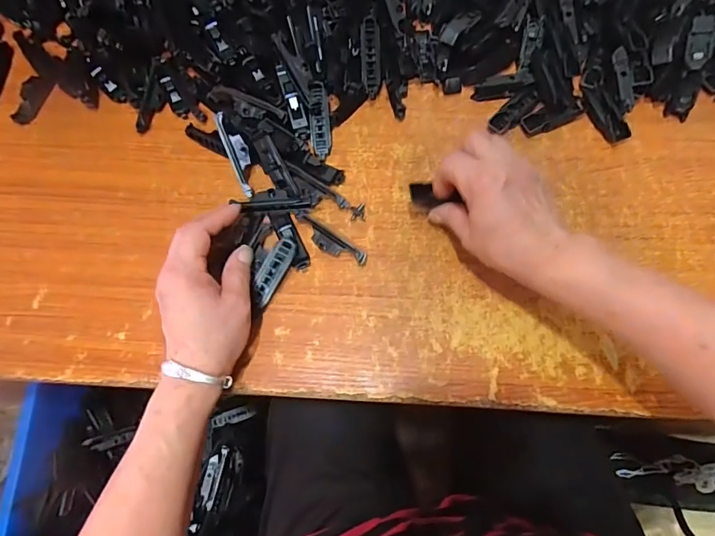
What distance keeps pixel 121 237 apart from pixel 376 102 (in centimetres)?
29.3

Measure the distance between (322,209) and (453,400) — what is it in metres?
0.21

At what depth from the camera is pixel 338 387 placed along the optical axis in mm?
376

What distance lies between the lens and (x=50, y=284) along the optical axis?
415 mm

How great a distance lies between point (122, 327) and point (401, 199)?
28.4 cm

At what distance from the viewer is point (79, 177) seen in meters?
0.45

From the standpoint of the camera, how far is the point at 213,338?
0.33 m

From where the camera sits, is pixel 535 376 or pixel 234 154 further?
pixel 234 154

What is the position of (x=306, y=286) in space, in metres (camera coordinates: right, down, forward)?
(-0.047, 0.017, 0.409)

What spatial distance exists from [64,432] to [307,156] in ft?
1.93

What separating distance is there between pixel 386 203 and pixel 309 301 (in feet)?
0.40

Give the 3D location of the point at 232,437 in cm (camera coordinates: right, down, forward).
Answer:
(-19.2, 26.1, 68.2)

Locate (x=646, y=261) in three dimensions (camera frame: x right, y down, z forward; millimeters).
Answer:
(259, -6, 398)

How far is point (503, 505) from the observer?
0.42m

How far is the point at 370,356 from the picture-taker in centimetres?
38.4

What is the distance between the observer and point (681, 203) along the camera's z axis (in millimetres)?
417

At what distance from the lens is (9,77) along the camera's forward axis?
19.29 inches

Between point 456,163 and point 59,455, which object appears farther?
point 59,455

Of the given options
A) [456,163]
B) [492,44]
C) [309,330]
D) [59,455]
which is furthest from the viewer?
[59,455]

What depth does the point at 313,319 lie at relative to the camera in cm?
39.7

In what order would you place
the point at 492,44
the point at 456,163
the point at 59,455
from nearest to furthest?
the point at 456,163 → the point at 492,44 → the point at 59,455

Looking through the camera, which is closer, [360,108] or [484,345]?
[484,345]

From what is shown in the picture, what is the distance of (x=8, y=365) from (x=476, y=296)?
417 millimetres
